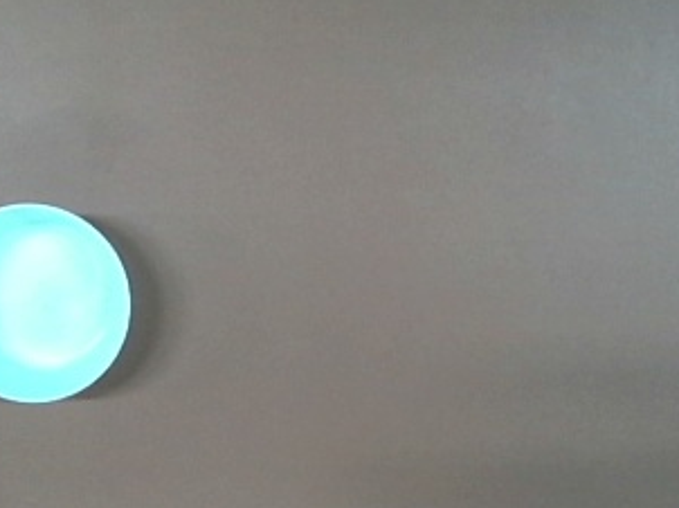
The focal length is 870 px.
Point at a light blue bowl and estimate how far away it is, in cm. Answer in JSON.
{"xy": [30, 284], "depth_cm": 55.1}
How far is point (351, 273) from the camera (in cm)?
55.5
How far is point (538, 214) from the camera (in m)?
0.548
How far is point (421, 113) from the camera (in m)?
0.545
